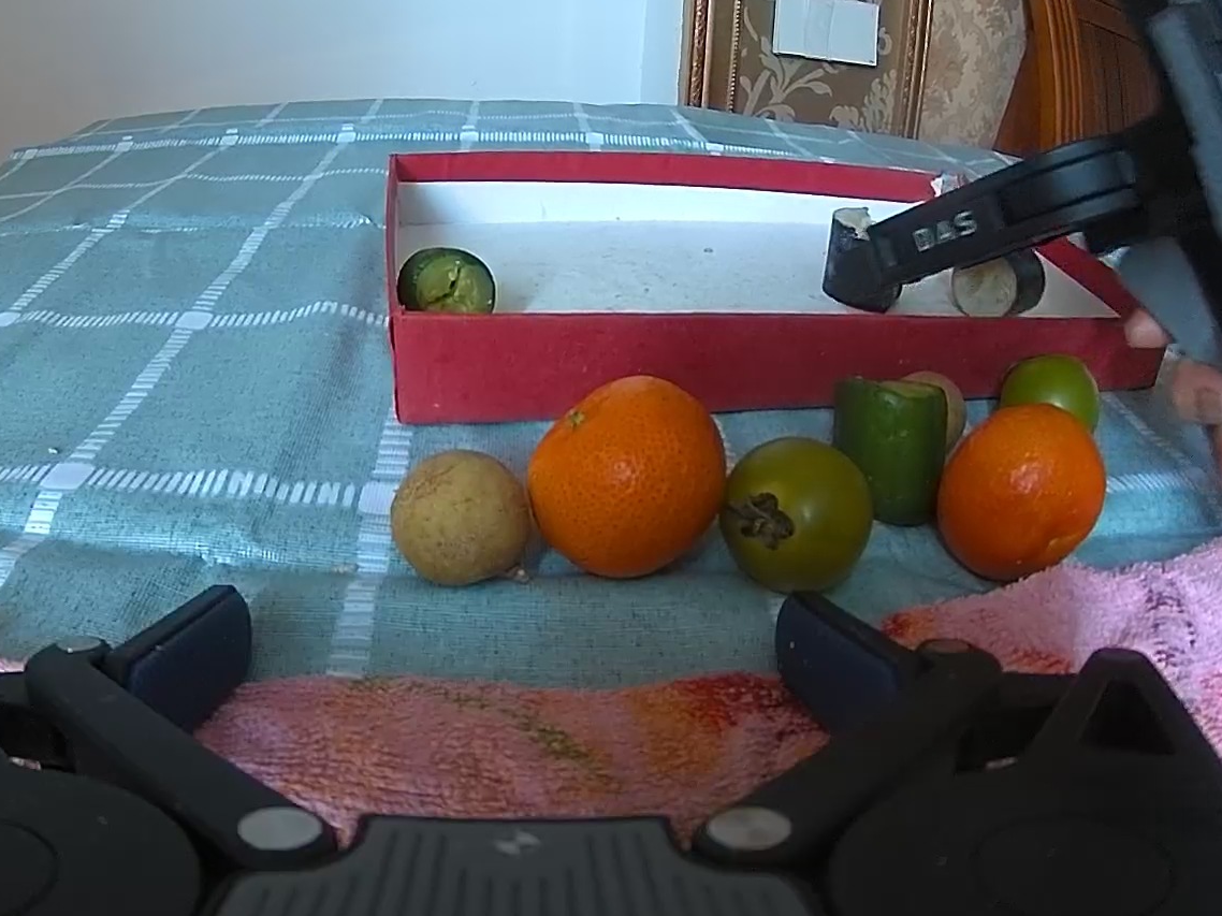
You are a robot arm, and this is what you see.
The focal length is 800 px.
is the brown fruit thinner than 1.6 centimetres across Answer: No.
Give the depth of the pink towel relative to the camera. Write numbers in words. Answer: Twelve centimetres.
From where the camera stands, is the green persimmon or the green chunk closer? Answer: The green persimmon.
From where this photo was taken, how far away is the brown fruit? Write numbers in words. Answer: Sixteen centimetres.
